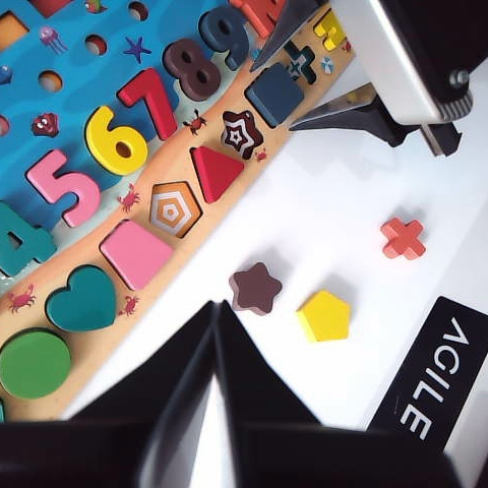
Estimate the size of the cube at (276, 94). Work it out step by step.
Physical span ≈ 3.4 cm
Edges: (260, 75), (291, 113)
Apparent span = √((291 − 260)² + (113 − 75)²) = 49 px
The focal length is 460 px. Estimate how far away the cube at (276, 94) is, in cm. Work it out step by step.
Distance from the camera = focal length × physical span / apparent span = 460 × 3.4 / 49 = 31.9 cm
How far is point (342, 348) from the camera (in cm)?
31.6
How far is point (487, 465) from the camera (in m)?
0.38
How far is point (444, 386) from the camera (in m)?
0.38
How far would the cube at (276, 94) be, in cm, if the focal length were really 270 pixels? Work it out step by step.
Distance from the camera = focal length × physical span / apparent span = 270 × 3.4 / 49 = 18.7 cm
